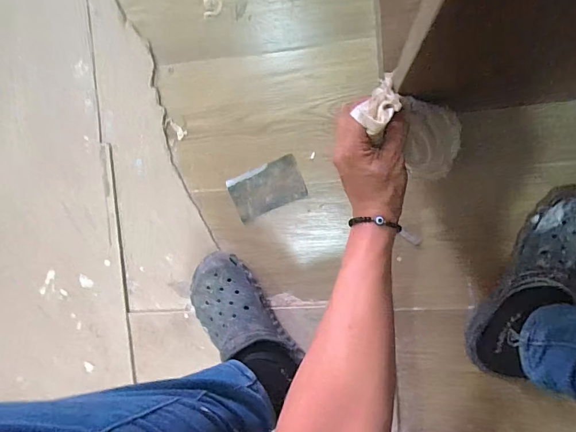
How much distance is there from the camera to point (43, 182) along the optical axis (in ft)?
2.583

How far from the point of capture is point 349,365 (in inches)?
13.63

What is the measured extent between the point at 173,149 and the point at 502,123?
50.4 centimetres

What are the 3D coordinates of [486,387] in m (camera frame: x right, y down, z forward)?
(0.308, 0.266, 0.622)

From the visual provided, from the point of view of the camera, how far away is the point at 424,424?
2.058 ft

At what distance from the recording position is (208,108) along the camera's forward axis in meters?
0.644

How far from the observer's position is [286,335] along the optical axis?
0.627 m

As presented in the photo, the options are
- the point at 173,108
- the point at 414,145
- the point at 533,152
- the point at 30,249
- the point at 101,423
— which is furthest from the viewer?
the point at 30,249

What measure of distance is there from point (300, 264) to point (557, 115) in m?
0.428

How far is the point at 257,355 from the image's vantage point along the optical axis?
566 mm

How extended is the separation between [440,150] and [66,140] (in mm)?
713

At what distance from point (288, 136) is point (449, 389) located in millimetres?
468

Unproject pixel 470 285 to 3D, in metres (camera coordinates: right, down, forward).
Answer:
(0.275, 0.104, 0.604)

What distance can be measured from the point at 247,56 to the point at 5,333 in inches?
26.80

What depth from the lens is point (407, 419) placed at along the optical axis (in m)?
0.629

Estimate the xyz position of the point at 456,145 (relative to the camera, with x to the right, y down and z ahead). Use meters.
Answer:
(0.207, -0.086, 0.492)

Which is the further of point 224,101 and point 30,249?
point 30,249

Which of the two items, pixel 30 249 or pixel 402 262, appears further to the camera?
pixel 30 249

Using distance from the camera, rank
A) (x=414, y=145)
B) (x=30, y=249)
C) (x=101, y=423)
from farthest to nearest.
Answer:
(x=30, y=249), (x=414, y=145), (x=101, y=423)

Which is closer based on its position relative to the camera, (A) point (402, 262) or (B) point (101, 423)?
(B) point (101, 423)

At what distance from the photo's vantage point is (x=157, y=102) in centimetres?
64.2

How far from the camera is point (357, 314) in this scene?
0.369 metres

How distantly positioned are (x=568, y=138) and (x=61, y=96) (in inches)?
34.98
